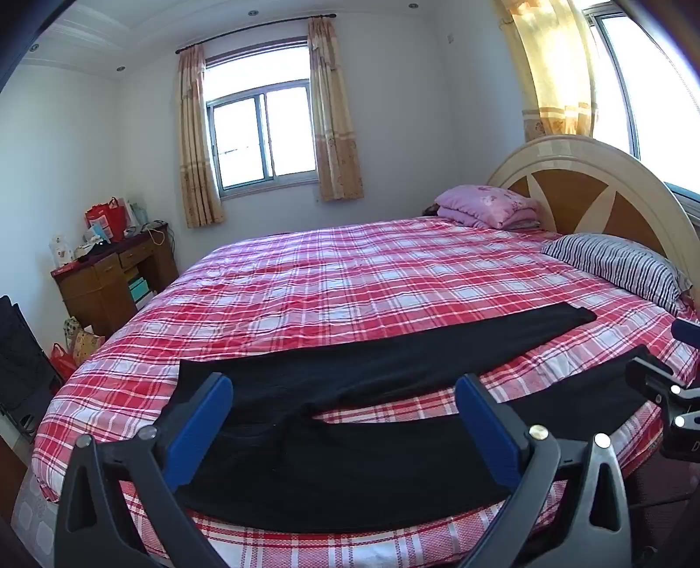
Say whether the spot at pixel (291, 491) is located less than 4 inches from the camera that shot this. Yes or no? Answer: No.
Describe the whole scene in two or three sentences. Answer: This is a bright bedroom with white walls, two windows and light patterned curtains. A large bed with a red and white plaid cover fills most of the view, with black pants laid out on it and bedding near the headboard. A cluttered brown desk stands in the far left corner, and dark gripper arms with blue pads reach in from the bottom edge.
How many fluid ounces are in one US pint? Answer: 16 fluid ounces
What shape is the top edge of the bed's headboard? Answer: A rounded arch
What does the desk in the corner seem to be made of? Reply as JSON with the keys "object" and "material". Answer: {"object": "desk", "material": "wood"}
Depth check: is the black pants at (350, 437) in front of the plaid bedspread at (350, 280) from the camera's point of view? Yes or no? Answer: Yes.
